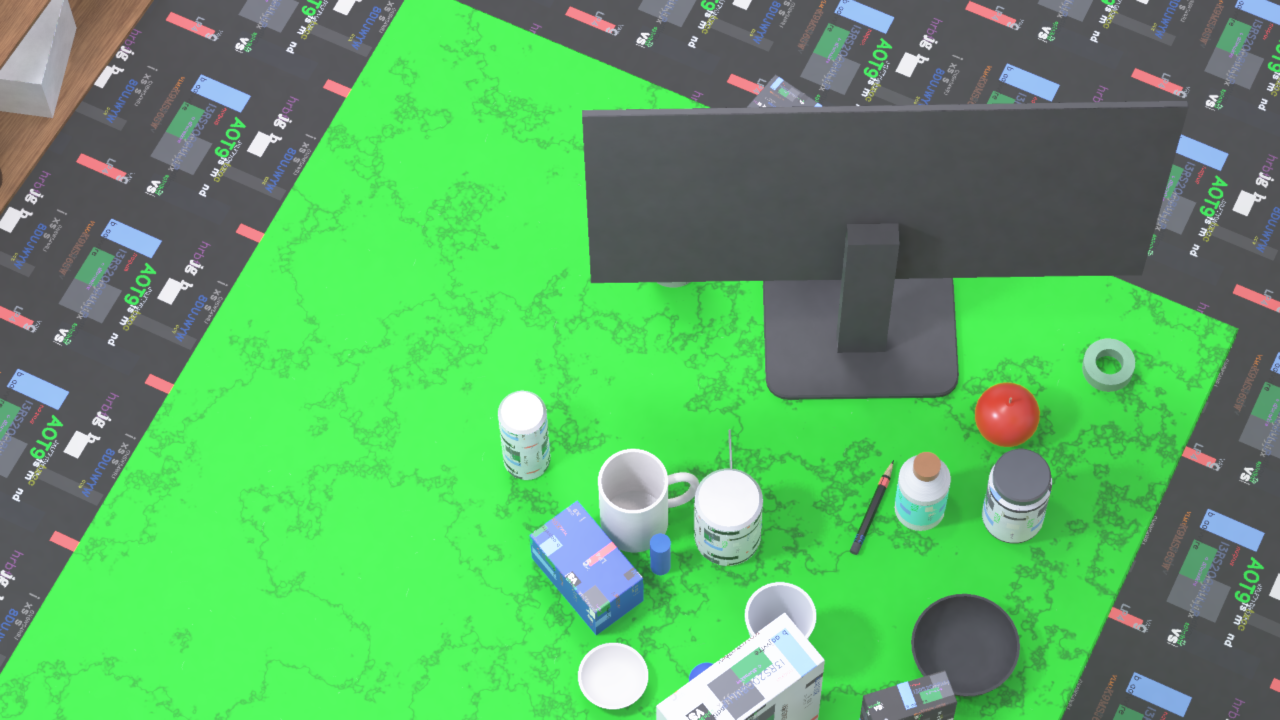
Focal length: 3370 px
Input: What's the z-distance of the surface at (606, 100) from the camera in feet? Return JSON.
Output: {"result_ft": 13.1}
Input: Give the depth of the surface at (1095, 548) relative to the camera. (in feet) Return JSON.
Output: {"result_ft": 12.3}
Input: please estimate depth for the bottle located at (922, 492)
(in feet) Return JSON.
Output: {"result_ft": 12.1}
Input: Say the depth of the pencil located at (871, 511). (in feet) Return JSON.
Output: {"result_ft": 12.4}
Input: I want to know how far the surface at (911, 358) is from the camera. (in feet) Return JSON.
Output: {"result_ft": 12.6}
